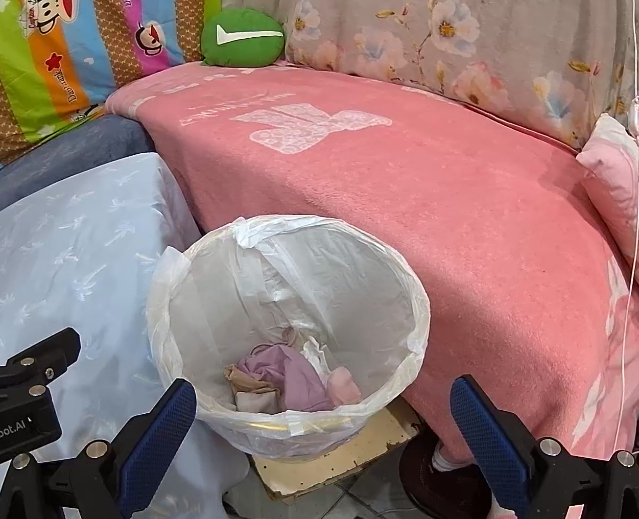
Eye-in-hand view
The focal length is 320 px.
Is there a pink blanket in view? yes
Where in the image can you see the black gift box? can't see any black gift box
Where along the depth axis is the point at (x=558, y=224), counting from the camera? 35.6 centimeters
